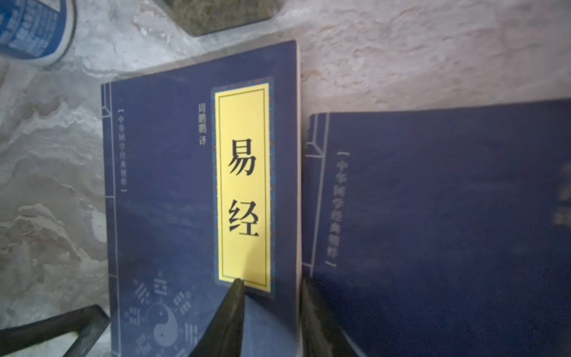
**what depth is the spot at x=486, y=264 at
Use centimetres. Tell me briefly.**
About 7.1 cm.

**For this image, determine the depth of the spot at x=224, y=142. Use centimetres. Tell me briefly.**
10.1 cm from the camera.

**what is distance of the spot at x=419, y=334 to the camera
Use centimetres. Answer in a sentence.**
The depth is 7.8 cm.

